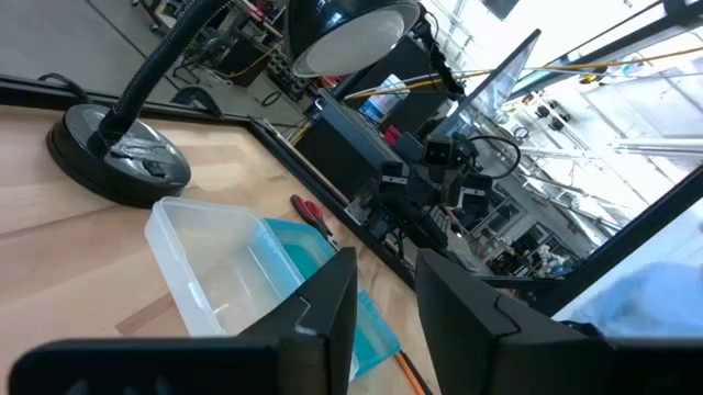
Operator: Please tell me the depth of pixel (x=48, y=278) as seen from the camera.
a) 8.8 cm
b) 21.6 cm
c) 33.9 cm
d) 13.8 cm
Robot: b) 21.6 cm
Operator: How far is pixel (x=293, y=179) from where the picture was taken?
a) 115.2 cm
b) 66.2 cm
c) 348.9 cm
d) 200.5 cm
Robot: b) 66.2 cm
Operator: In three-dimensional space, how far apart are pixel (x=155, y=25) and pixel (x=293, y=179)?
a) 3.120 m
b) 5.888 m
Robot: a) 3.120 m
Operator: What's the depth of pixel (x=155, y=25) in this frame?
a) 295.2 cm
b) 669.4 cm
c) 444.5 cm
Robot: a) 295.2 cm
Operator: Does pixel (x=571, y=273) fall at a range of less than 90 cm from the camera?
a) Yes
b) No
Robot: a) Yes
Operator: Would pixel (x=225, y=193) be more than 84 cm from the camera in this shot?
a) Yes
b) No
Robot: b) No
